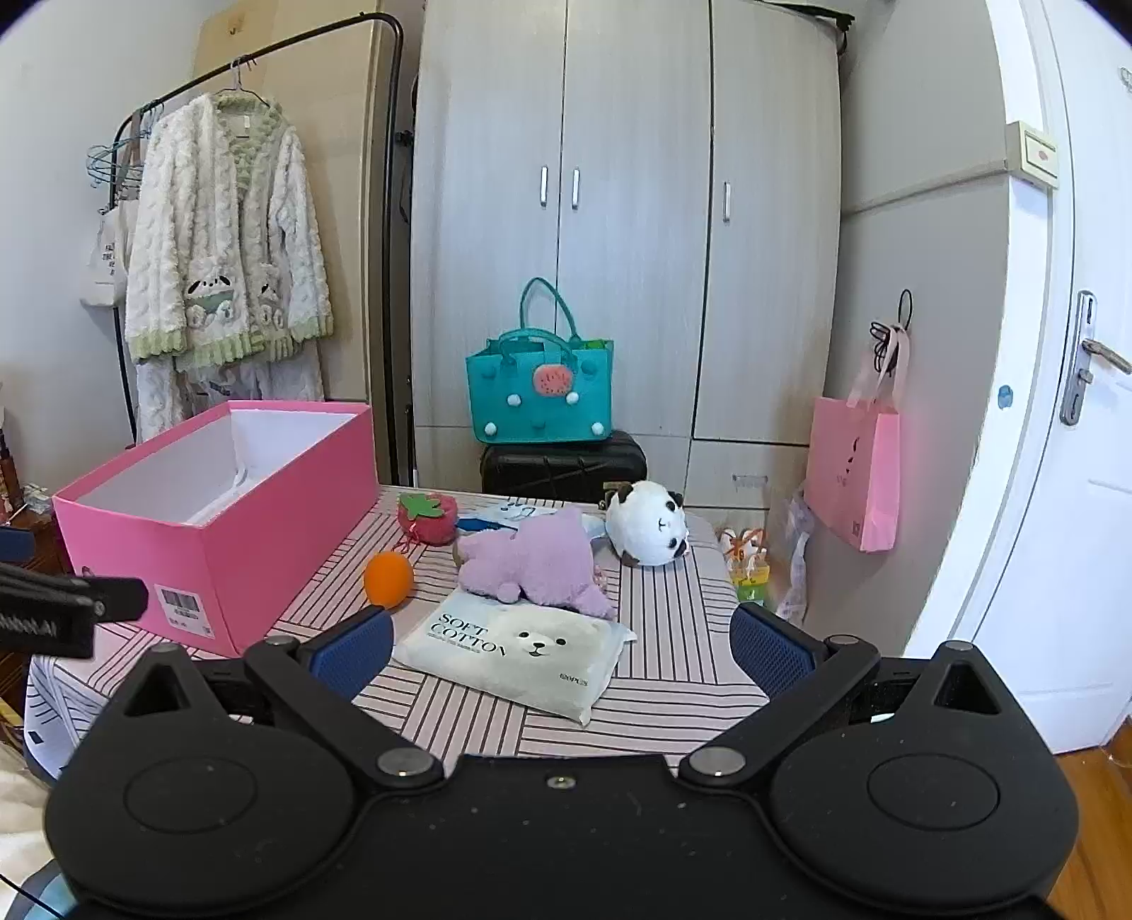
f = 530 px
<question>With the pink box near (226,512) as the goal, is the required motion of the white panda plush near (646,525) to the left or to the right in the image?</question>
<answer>left</answer>
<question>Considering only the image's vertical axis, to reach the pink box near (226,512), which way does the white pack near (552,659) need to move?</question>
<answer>up</answer>
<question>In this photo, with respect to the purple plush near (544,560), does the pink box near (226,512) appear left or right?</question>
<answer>left</answer>
